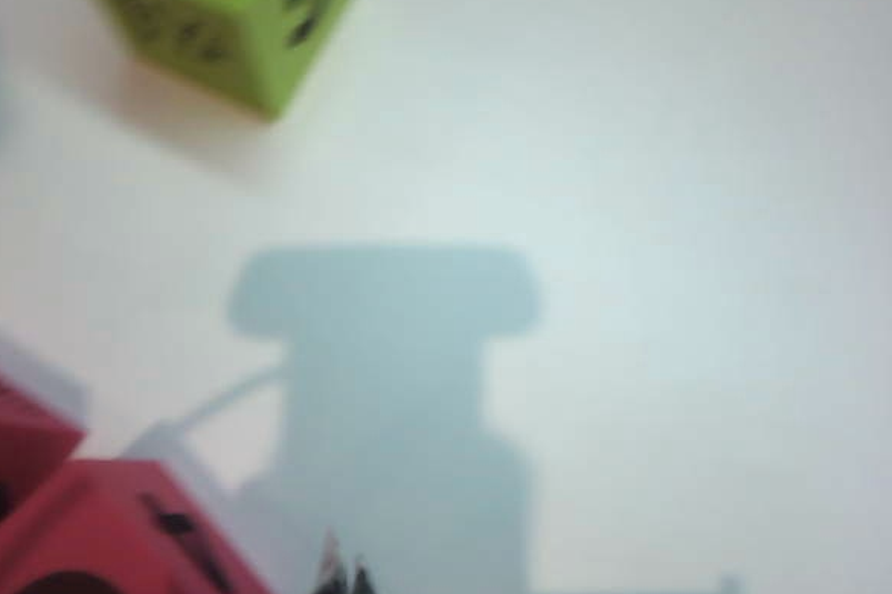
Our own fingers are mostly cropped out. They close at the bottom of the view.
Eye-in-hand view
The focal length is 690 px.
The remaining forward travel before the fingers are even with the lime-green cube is 11.3 centimetres.
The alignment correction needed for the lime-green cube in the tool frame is 3.4 centimetres left and 5.5 centimetres up.
